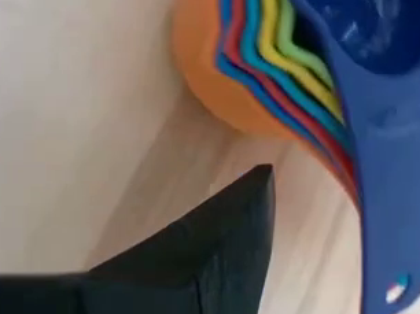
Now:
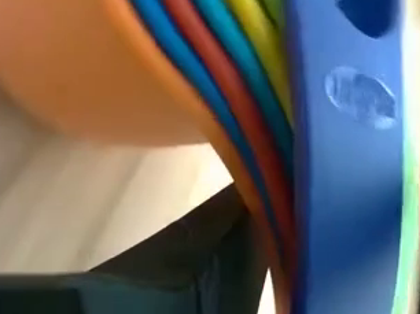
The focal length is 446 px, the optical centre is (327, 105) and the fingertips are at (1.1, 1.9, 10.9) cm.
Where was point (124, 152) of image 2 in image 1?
[281, 140]
